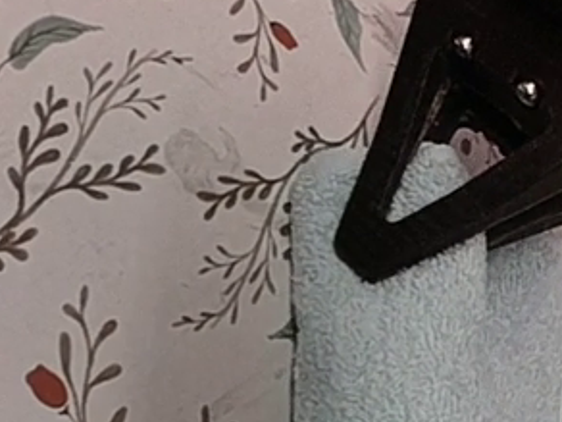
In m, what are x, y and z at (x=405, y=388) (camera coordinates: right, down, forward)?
(0.029, 0.040, 0.145)

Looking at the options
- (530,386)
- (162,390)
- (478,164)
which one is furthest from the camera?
(478,164)

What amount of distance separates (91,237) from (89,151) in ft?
0.07

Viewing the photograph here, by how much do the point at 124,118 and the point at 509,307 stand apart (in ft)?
0.45

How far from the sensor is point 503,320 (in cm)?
20.8

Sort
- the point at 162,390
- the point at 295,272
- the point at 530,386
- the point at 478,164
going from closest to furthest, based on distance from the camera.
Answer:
1. the point at 162,390
2. the point at 295,272
3. the point at 530,386
4. the point at 478,164

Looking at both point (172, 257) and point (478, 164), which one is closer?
point (172, 257)

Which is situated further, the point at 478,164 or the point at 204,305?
the point at 478,164

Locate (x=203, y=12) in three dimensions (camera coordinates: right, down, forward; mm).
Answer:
(-23, -61, 195)

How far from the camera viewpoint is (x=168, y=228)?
0.16m

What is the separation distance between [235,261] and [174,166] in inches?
1.17

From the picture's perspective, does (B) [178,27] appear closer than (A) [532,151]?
No

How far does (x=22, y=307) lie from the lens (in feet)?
0.45

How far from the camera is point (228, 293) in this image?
0.17 meters

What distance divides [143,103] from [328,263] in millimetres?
65

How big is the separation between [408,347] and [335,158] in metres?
0.06

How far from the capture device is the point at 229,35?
0.20 m

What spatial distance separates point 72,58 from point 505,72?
11.1 cm

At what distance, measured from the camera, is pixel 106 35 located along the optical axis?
0.17 metres

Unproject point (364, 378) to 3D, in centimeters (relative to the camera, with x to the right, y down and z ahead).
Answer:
(2.0, 3.9, 14.9)

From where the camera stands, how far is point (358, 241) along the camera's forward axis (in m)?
0.17

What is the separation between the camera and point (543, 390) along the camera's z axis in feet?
0.68

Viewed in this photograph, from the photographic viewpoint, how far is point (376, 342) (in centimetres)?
15.3
